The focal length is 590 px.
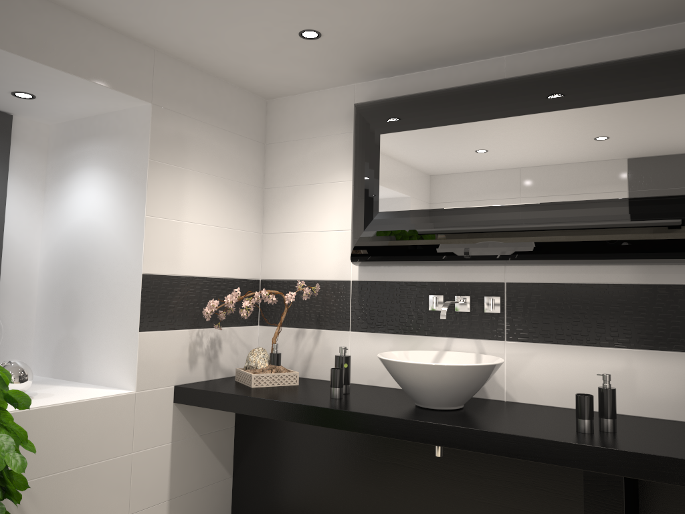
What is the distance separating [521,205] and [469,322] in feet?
2.20

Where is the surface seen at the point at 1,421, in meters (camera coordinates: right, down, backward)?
(-1.16, 0.63, -2.02)

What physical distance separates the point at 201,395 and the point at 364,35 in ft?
6.20

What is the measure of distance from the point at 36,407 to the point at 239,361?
1.22 meters

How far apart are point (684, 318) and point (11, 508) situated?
110 inches

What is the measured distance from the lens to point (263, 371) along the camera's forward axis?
3.09 m

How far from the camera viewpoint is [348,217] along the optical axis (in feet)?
10.9

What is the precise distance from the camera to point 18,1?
7.77ft

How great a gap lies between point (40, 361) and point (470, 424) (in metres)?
2.33

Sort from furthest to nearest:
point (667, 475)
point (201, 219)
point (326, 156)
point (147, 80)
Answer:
point (326, 156) → point (201, 219) → point (147, 80) → point (667, 475)

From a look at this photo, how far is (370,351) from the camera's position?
318 cm

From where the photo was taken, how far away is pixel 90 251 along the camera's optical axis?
3.08 m

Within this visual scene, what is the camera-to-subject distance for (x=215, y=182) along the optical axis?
3.31 metres

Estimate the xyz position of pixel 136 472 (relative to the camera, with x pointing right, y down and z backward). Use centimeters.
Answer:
(-97, 110, -279)

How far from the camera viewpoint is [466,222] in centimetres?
271

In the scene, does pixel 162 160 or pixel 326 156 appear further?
pixel 326 156

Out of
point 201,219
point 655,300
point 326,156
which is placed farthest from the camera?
point 326,156

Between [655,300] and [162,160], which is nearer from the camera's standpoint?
[655,300]

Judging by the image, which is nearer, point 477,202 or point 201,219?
point 477,202

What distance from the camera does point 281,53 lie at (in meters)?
2.99

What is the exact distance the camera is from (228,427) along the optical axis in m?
3.34

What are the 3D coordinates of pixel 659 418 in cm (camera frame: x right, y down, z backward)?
(132, 75, -246)

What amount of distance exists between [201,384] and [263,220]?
3.51 ft
